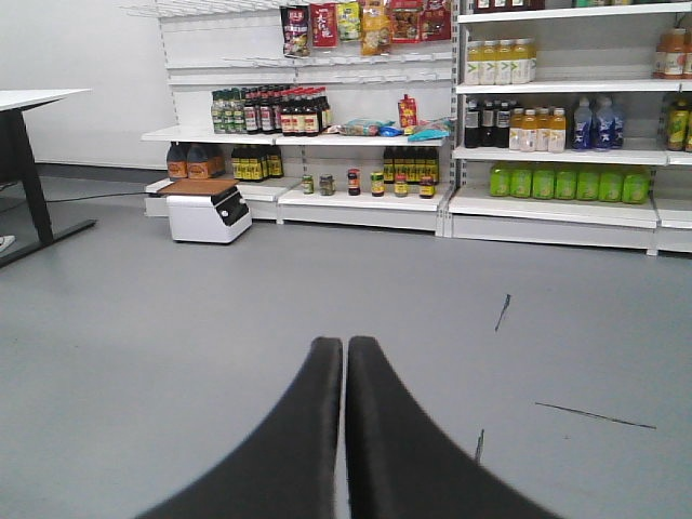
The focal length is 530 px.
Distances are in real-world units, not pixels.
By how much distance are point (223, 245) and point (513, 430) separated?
1747 millimetres

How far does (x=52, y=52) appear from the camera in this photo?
3663mm

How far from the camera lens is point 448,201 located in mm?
2691

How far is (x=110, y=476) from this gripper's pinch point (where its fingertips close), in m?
1.440

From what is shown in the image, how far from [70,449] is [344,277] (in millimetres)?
1190

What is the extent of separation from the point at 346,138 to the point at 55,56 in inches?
91.35

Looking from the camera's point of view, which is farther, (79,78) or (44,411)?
(79,78)

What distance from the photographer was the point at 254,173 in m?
3.159

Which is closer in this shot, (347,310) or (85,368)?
(85,368)

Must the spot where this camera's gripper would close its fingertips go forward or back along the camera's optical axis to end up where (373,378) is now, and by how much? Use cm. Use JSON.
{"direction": "back", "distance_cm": 2.5}

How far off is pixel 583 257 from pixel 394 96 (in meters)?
1.275

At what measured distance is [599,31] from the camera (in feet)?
7.862

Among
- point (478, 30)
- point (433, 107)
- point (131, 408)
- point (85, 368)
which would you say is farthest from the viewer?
point (433, 107)

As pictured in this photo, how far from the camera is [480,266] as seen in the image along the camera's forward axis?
7.550 feet

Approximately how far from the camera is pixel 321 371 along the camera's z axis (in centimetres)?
9.8

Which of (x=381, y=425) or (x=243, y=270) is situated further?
(x=243, y=270)

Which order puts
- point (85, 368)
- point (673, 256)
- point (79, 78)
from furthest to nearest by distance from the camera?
1. point (79, 78)
2. point (673, 256)
3. point (85, 368)

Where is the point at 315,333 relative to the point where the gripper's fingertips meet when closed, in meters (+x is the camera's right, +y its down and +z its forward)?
(-0.100, 0.285, 1.756)

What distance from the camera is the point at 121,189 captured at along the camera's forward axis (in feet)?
12.549

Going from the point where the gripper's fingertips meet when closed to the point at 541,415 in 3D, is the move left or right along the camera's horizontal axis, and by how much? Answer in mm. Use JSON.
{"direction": "right", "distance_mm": 528}

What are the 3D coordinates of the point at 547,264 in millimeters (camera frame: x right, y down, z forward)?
(870, 86, 2284)

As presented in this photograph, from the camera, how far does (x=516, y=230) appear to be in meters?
2.493

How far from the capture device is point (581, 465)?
4.171 ft

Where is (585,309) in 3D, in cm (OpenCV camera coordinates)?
(86.7, 23.5, 192.3)

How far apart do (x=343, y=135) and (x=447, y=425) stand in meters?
1.742

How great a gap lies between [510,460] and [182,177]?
258.0cm

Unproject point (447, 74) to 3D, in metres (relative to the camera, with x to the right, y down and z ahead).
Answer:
(0.527, -0.867, 2.720)
